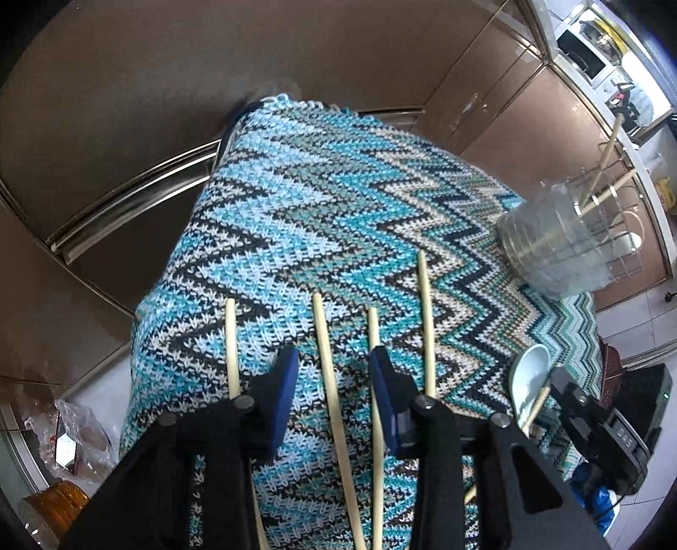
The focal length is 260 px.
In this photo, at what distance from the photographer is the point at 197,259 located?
0.13 m

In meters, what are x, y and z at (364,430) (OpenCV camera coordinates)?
(0.016, 0.078, 0.124)

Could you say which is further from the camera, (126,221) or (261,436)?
(126,221)

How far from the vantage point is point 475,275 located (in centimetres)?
18.9

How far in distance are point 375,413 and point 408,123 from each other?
1.539 ft

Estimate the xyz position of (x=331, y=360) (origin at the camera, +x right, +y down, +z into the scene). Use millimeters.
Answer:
(-2, 39, 131)

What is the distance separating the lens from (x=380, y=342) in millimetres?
145

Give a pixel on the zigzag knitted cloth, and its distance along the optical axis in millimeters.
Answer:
[320, 204], 164 millimeters

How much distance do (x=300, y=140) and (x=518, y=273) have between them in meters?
0.23

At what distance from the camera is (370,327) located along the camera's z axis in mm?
143

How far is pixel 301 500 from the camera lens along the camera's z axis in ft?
0.33

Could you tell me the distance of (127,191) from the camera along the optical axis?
0.16m

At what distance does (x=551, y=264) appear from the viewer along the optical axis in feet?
0.58

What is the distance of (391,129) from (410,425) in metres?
0.25

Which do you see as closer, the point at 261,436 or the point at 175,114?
the point at 261,436

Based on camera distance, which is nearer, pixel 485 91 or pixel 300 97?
pixel 300 97

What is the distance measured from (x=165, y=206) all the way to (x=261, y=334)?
18.6cm

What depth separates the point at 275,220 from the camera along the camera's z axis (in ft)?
0.49
